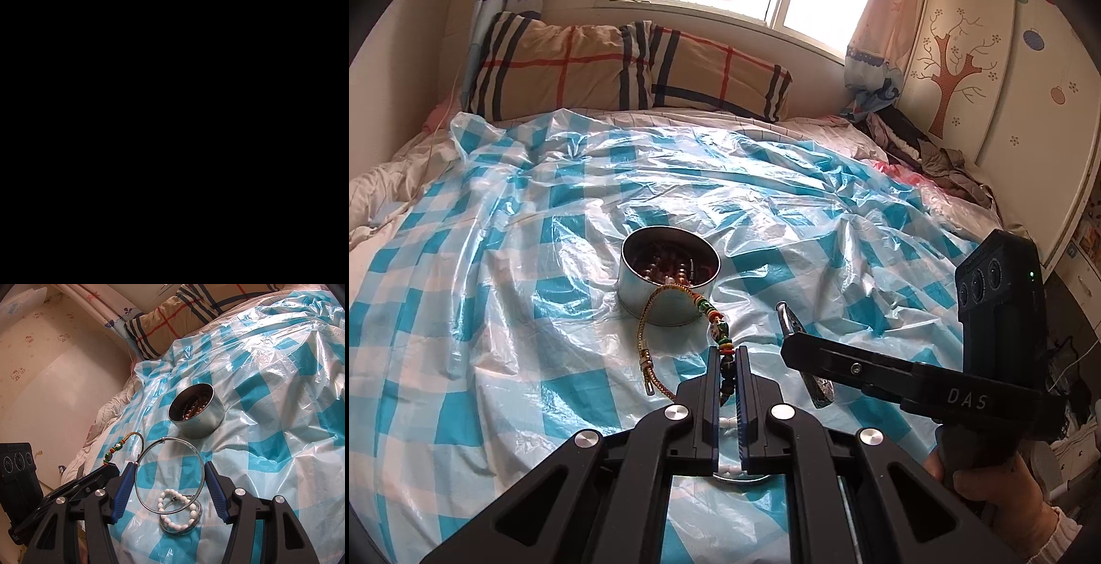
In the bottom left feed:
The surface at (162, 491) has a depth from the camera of 20.8 cm.
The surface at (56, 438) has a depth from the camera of 65.7 cm.
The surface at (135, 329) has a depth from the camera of 87.4 cm.
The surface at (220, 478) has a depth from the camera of 8.6 cm.
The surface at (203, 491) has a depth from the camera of 15.9 cm.
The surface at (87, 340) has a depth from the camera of 96.0 cm.
